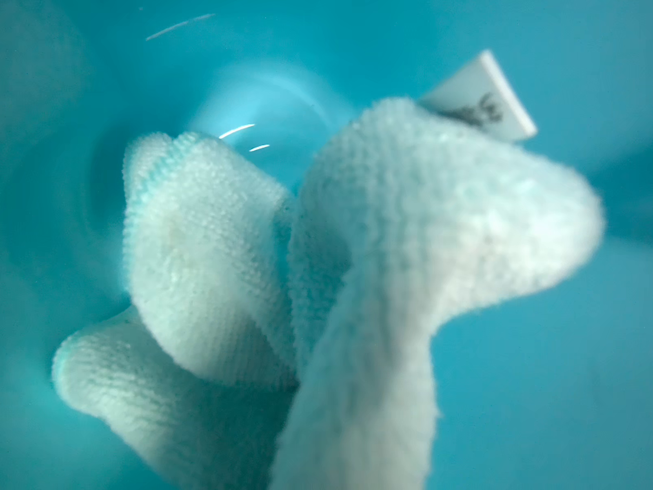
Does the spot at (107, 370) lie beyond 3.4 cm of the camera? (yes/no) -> Yes
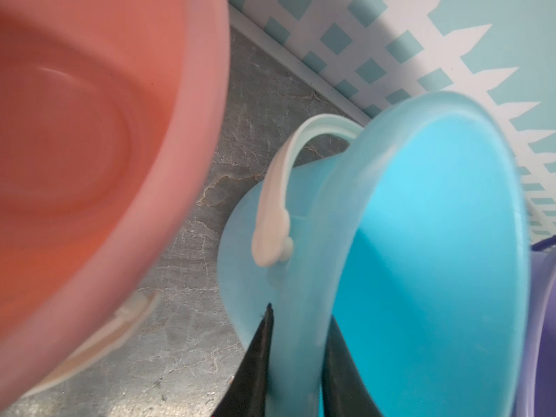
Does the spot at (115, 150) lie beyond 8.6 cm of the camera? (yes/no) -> Yes
